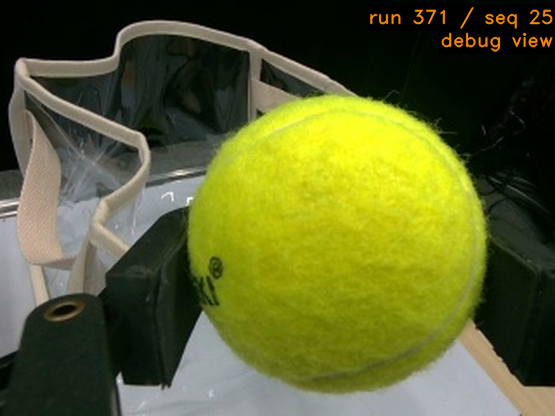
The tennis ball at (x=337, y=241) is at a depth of 6.3 centimeters.
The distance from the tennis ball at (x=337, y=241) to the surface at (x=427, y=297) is 1.9 centimeters.
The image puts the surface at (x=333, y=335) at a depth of 6.6 centimeters.
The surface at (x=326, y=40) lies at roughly 112.2 centimeters from the camera.
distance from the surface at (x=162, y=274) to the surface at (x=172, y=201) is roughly 40.1 centimeters
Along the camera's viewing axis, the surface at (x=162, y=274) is 7.1 centimeters out.
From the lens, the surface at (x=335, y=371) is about 6.9 centimeters away.
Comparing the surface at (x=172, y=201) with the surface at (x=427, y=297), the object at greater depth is the surface at (x=172, y=201).
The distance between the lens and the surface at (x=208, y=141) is 40.9 centimeters.
